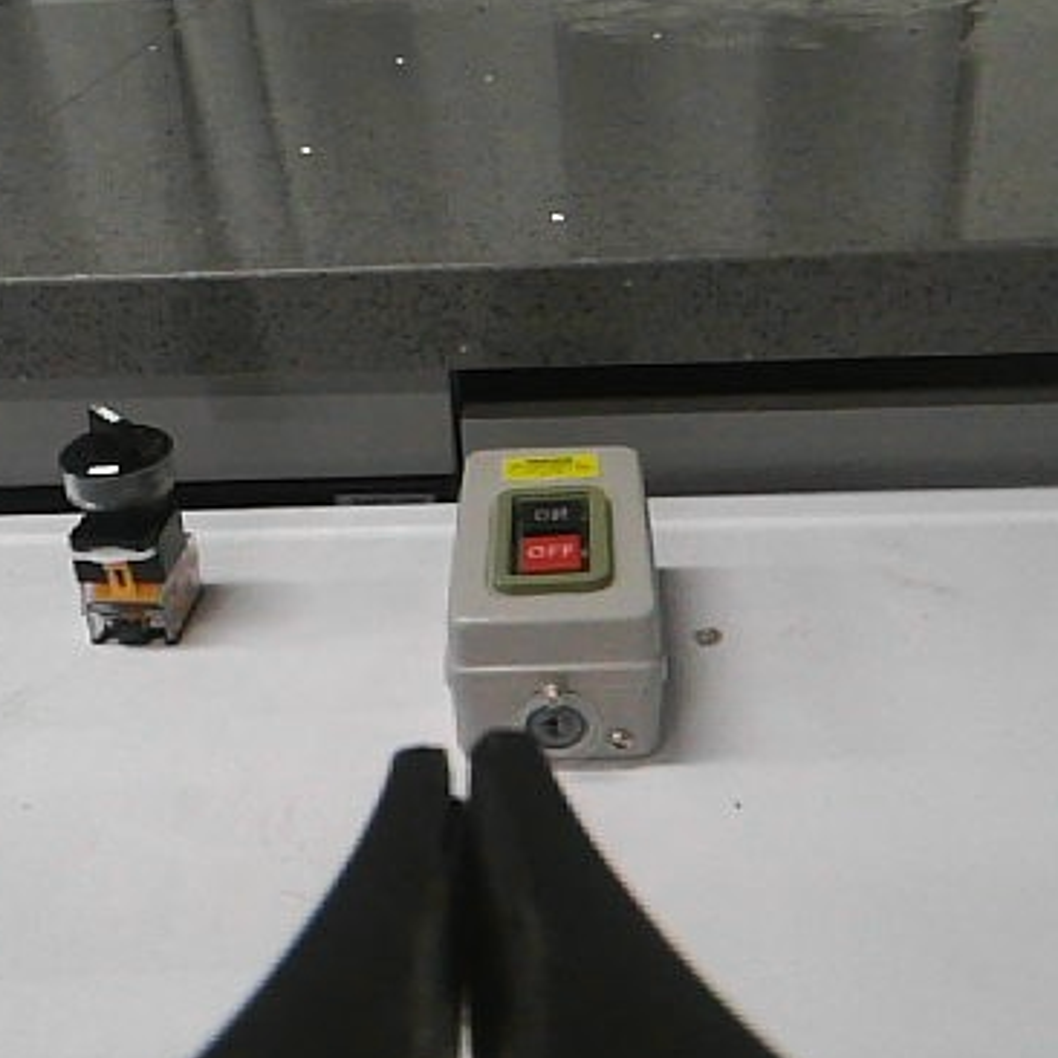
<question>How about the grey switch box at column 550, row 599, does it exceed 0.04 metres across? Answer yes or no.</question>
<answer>yes</answer>
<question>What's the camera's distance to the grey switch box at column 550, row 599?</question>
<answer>The camera is 15.0 inches from the grey switch box at column 550, row 599.</answer>
